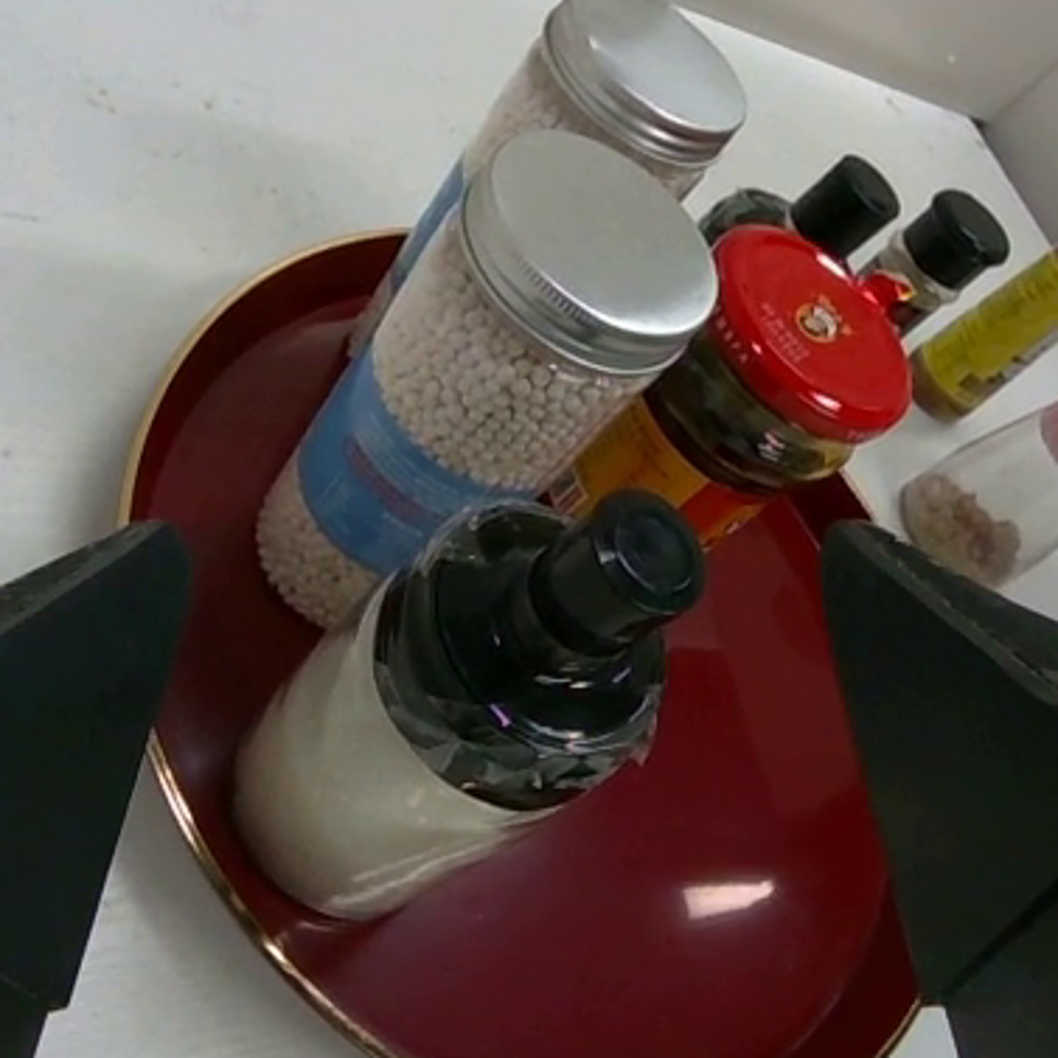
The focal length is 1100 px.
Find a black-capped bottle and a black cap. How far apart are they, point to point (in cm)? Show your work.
Black-capped bottle: at (486, 688), depth: about 19.9 cm
Black cap: at (848, 206), depth: about 32.8 cm
Gap across the image: about 15.4 cm
Depth gap = 32.8 - 19.9 = 12.9 cm
Straight-line distance = sqrt(gap across the image^2 + depth gap^2) = sqrt(15.4^2 + 12.9^2) = 20.1 cm
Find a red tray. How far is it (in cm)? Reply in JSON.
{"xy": [694, 930], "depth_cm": 32.1}
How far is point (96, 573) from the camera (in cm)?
12.5
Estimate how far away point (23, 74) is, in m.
0.378
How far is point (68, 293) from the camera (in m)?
0.338
